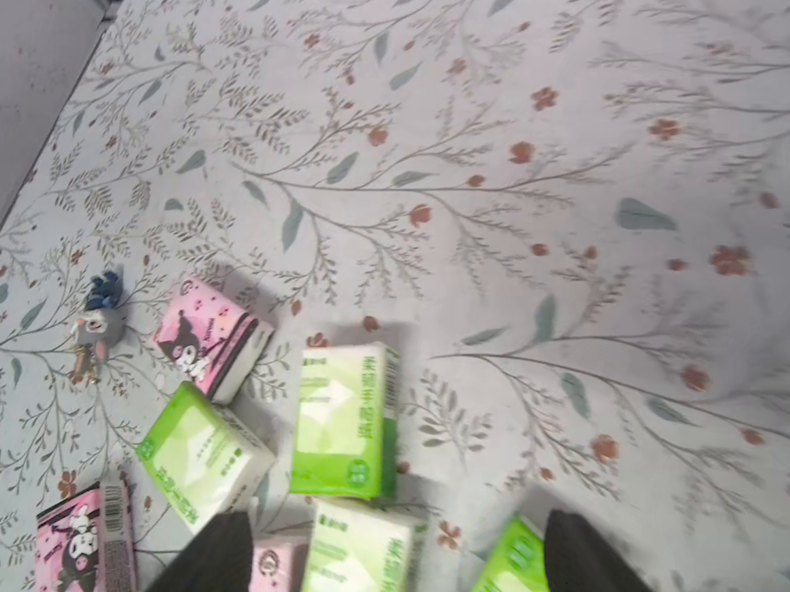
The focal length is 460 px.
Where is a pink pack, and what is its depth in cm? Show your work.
Position in the image: (86, 538)
Opposite edges: (35, 563), (133, 565)
Apparent size = sqrt((133 - 35)**2 + (565 - 563)**2) = 98 px
Actual size ~ 5.6 cm
Depth = focal length * actual size / apparent size = 460 * 5.6 / 98 = 26.3 cm
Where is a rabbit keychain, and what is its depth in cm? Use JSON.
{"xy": [99, 326], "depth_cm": 33.8}
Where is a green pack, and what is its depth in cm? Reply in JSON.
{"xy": [344, 445], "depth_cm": 23.9}
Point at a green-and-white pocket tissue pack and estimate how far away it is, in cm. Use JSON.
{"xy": [363, 558], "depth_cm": 21.6}
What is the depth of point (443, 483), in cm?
24.4
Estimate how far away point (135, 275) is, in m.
0.378
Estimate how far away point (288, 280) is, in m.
0.325
